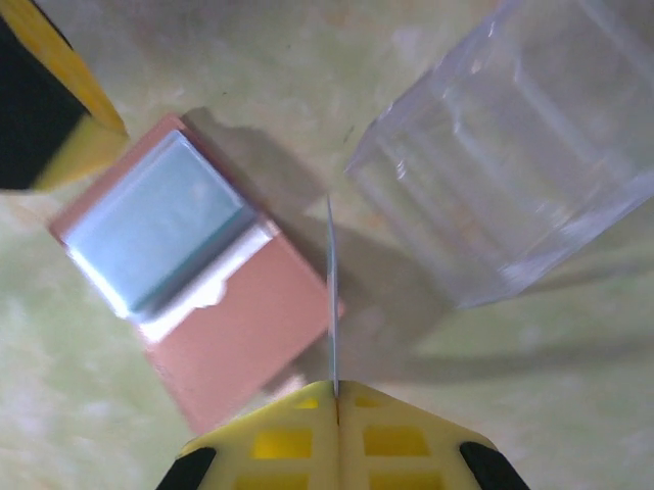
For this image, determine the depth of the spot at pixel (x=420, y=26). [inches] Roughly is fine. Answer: 9
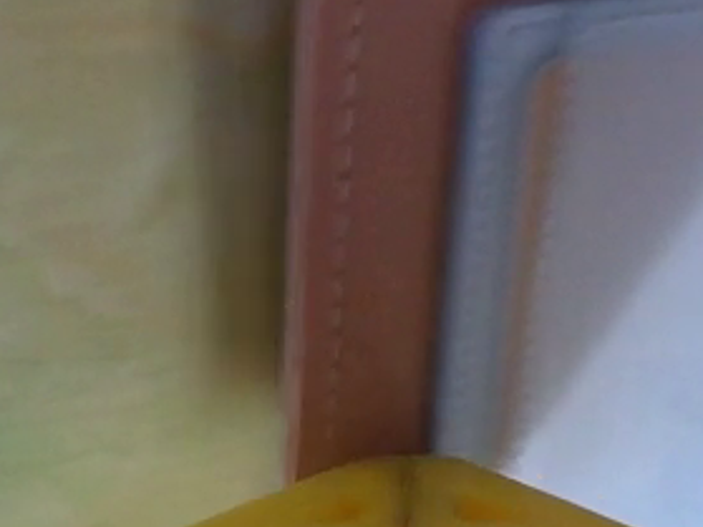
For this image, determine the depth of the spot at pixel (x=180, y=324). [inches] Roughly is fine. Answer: 3
